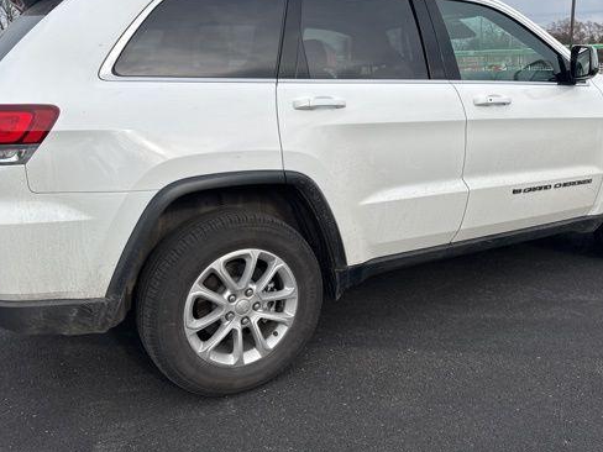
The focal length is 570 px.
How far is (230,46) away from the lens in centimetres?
245

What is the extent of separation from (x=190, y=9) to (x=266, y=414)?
1760 mm

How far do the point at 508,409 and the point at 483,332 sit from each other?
0.71m

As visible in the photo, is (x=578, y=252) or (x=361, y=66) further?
(x=578, y=252)

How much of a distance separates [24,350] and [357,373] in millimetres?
1771

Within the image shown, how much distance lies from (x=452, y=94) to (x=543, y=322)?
139cm

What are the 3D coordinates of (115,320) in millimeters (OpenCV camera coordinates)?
(-754, 382, 2351)

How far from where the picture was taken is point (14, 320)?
7.28ft

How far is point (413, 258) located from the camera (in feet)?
9.82

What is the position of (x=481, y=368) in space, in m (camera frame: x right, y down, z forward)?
(0.87, 0.69, 2.76)

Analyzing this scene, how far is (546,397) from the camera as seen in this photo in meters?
2.51

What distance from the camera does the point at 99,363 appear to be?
2.93m

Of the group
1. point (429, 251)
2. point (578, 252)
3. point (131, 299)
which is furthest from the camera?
point (578, 252)

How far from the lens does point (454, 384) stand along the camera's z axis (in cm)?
263

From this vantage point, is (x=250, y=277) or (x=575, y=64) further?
(x=575, y=64)

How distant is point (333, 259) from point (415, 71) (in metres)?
1.07

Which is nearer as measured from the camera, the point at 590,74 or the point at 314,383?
the point at 314,383

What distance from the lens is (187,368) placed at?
2.45 meters

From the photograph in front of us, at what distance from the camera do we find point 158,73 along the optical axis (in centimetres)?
229

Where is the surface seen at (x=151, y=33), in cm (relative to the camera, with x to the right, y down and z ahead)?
(-61, -78, 230)

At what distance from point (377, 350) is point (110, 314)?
136 centimetres

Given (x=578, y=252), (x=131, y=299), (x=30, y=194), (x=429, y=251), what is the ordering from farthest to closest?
(x=578, y=252)
(x=429, y=251)
(x=131, y=299)
(x=30, y=194)

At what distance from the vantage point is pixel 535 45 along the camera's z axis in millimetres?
3374
